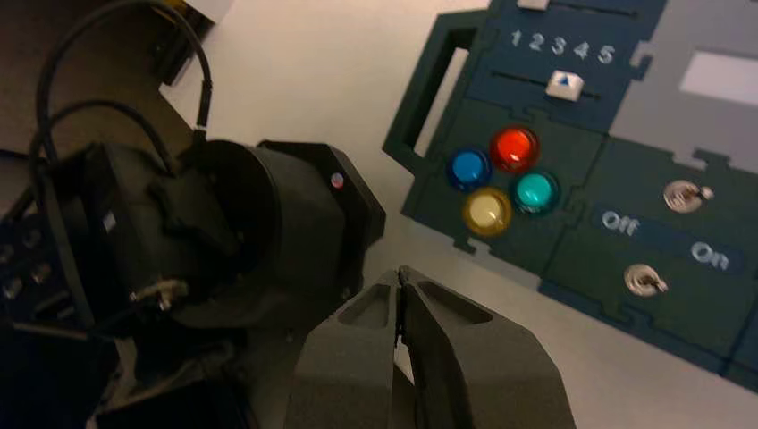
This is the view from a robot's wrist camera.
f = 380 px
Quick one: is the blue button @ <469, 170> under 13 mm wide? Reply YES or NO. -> NO
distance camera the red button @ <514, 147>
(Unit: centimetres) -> 25.4
